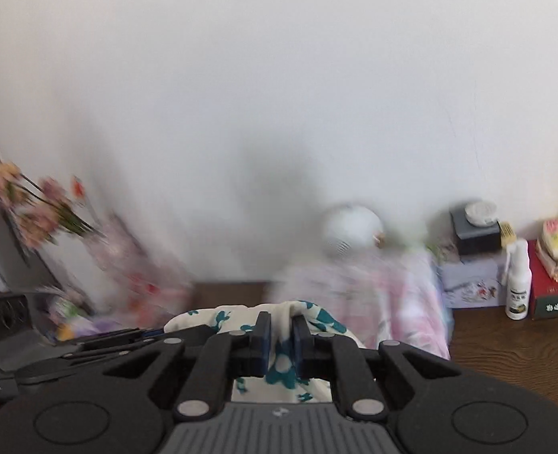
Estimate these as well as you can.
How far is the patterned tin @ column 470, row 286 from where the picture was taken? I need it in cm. ~27.5cm
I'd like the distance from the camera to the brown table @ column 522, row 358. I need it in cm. ~19.8cm
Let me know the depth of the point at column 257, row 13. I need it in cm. ~30.3cm
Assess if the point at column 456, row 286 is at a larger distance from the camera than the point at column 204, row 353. Yes
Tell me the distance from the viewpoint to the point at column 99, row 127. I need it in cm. ~59.6cm
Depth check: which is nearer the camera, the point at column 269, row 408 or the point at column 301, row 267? The point at column 269, row 408
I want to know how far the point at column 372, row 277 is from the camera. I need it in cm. ~29.6cm
